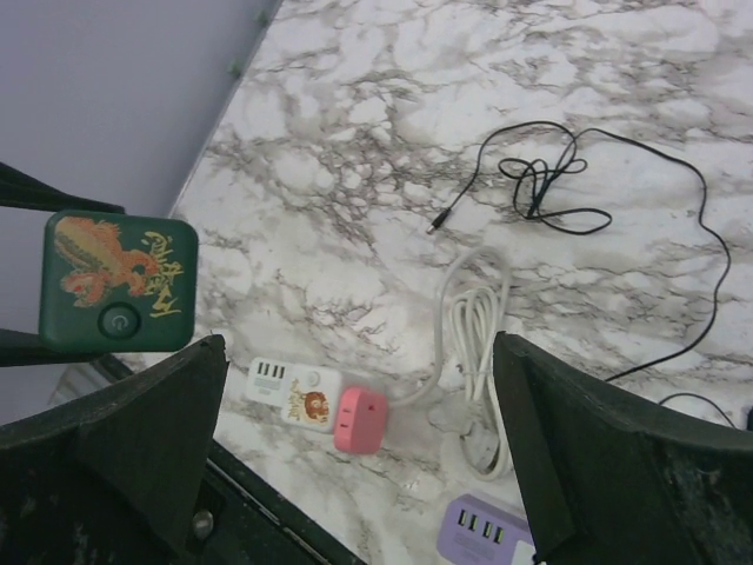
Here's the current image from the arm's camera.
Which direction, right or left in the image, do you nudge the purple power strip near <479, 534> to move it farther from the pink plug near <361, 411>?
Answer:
right
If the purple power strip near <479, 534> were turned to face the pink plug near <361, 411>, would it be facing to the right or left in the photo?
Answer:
left
